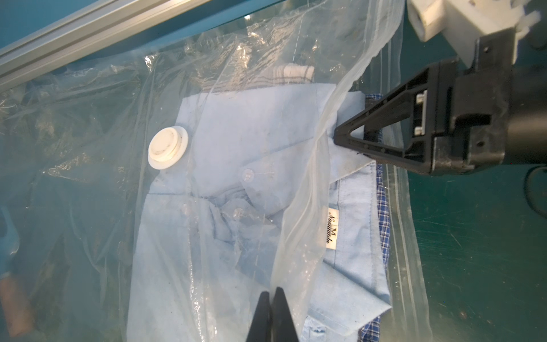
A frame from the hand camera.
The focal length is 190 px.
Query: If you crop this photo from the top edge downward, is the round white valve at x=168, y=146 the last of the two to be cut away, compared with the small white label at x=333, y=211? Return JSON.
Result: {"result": "no"}
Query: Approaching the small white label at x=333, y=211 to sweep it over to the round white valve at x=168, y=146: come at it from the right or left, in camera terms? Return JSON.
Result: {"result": "right"}
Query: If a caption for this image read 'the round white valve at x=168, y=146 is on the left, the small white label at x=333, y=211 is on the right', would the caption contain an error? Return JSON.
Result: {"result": "no"}
